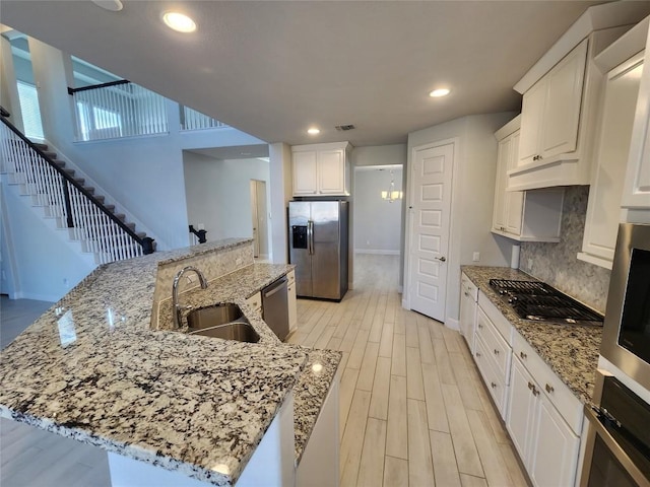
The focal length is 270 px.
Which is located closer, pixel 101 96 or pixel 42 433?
pixel 42 433

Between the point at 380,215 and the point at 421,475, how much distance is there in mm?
7433

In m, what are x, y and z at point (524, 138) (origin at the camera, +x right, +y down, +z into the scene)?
(1.55, -0.82, 2.11)

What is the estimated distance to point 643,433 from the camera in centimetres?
85

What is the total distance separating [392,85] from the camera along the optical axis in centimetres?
228

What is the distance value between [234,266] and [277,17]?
2197 millimetres

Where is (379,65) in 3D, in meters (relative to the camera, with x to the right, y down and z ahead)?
(0.39, -1.28, 1.95)

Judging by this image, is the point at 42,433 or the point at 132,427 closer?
the point at 132,427

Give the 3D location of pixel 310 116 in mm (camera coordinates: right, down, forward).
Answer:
(-166, -1435, 3053)

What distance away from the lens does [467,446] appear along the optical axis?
71.5 inches

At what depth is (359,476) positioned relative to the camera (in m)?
1.63

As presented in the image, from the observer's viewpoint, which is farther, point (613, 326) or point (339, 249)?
point (339, 249)

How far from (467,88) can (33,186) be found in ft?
20.4

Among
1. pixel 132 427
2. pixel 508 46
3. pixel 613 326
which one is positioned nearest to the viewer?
pixel 132 427

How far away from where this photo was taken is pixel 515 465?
168cm

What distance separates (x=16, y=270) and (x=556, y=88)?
7580 mm

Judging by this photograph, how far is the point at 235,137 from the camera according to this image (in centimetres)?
451

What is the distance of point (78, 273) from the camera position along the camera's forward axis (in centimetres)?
455

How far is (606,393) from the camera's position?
0.99 metres

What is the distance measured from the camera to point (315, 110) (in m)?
2.86

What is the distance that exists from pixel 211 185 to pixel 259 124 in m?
2.80

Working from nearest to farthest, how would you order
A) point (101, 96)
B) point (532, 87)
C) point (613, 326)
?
1. point (613, 326)
2. point (532, 87)
3. point (101, 96)

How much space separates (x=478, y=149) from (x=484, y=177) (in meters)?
0.32
